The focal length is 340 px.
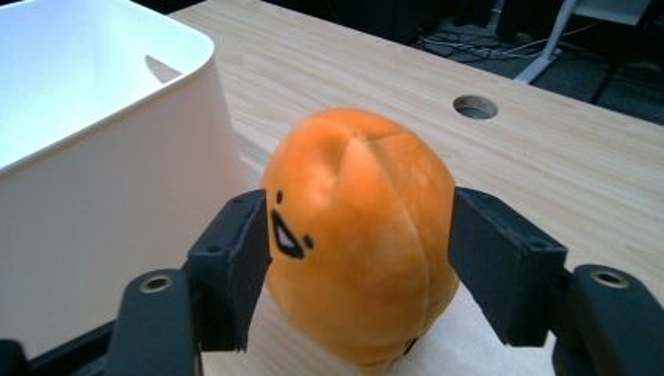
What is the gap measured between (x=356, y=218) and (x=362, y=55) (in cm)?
41.6

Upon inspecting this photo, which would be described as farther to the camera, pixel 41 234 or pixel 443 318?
pixel 443 318

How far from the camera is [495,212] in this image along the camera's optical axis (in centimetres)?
8.3

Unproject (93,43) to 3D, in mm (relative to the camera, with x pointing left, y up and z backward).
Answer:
(186, 113, -264)

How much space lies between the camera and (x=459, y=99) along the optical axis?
1.337 feet

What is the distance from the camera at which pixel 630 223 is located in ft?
0.910

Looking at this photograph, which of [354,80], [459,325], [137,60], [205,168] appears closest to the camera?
[205,168]

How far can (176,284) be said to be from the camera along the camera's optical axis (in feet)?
0.205

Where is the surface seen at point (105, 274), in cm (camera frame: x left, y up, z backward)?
(11.8, -4.6, -17.7)

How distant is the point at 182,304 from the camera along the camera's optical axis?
58 mm

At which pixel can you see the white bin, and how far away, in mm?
[94,157], 141 mm

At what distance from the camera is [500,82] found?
1.400 feet

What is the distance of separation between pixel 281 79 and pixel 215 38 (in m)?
0.173

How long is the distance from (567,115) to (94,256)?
0.451 m

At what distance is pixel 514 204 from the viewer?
0.960 feet

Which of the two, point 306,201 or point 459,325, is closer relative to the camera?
point 306,201

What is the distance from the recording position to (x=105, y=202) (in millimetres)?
156

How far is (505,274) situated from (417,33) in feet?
6.597
